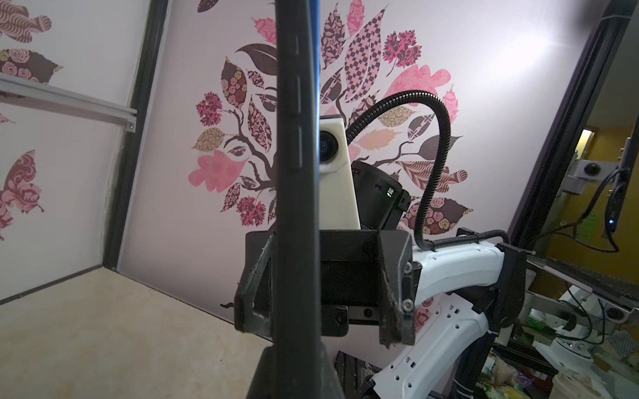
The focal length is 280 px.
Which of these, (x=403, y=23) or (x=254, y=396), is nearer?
(x=254, y=396)

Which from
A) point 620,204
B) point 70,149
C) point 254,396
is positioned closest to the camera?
point 254,396

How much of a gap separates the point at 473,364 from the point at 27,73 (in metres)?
1.127

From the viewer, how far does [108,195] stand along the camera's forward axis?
0.777 meters

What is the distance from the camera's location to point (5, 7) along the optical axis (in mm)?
441

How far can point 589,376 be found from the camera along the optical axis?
62.8 centimetres

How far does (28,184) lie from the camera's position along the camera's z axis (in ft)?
1.841

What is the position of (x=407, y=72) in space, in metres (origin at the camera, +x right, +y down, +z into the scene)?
(0.206, -0.282, 0.700)

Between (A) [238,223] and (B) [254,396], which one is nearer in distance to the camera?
(B) [254,396]

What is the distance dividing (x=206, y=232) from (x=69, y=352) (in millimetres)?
385

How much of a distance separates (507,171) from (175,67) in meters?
0.893

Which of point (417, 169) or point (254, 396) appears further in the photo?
point (417, 169)

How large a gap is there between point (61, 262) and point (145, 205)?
24.3cm

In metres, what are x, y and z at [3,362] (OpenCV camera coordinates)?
(-0.524, 0.253, 0.410)

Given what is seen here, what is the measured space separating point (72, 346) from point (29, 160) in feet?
1.262

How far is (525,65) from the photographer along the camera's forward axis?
67.1 cm

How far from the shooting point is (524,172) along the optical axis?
0.687 metres

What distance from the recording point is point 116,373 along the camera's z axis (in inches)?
18.47

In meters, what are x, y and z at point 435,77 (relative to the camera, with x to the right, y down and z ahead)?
(0.266, -0.267, 0.694)

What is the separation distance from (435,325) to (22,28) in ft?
2.875

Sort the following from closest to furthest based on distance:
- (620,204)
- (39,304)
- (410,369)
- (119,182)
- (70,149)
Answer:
(410,369), (620,204), (39,304), (70,149), (119,182)

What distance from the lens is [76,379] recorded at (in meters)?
0.431

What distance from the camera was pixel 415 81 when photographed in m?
0.699
